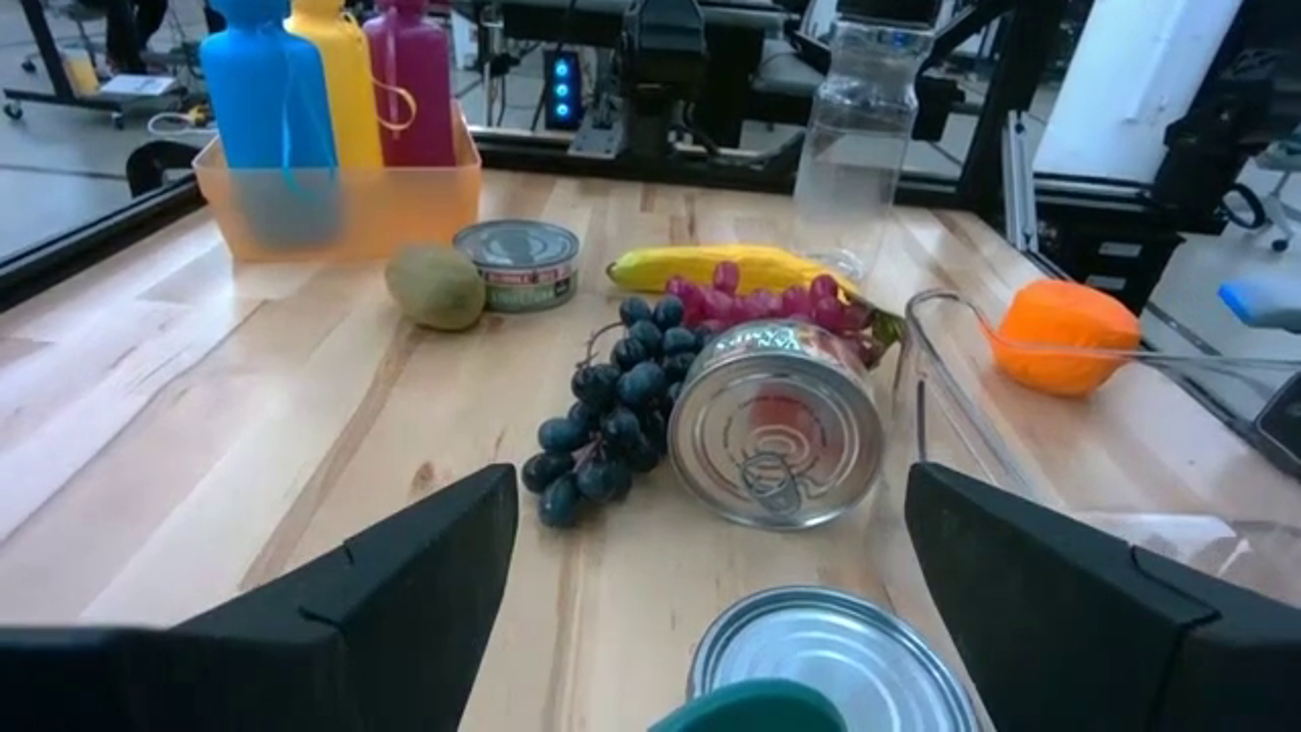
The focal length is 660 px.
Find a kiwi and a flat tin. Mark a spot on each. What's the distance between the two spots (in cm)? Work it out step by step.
Kiwi: at (440, 289), depth ≈ 38.0 cm
Flat tin: at (517, 263), depth ≈ 41.3 cm
Gap across the image ≈ 4.3 cm
Depth gap = 41.3 − 38.0 = 3.3 cm
Straight-line distance = √(gap across the image² + depth gap²) = √(4.3² + 3.3²) = 5.4 cm
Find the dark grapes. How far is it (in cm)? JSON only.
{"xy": [608, 407], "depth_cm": 29.7}
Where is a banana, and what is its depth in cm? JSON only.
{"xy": [769, 267], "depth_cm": 45.5}
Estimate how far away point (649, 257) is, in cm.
46.0
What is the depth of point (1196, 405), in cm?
40.5
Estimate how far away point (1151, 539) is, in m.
0.298
